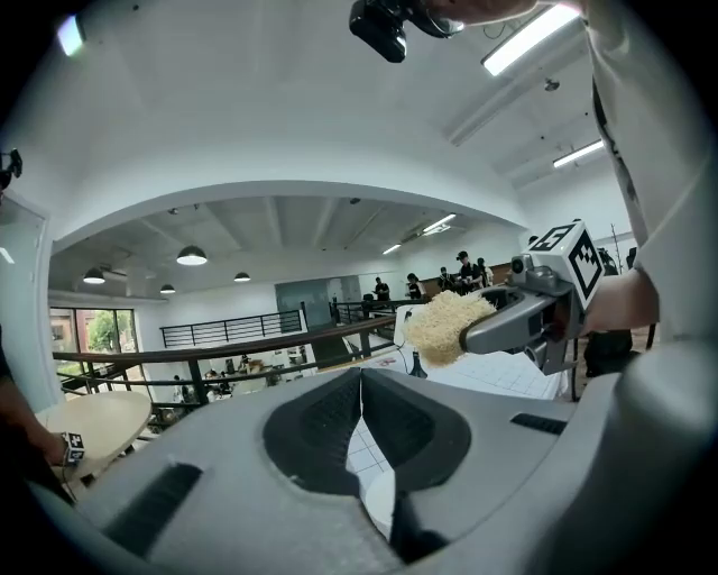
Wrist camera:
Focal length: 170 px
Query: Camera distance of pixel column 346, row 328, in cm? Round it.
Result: 127 cm
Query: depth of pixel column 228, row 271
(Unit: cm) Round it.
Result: 546 cm
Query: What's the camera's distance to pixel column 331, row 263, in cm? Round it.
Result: 690 cm
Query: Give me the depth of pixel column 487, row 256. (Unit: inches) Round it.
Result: 174 in
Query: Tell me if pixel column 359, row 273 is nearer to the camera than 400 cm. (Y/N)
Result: N
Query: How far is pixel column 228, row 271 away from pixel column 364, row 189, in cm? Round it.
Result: 637 cm
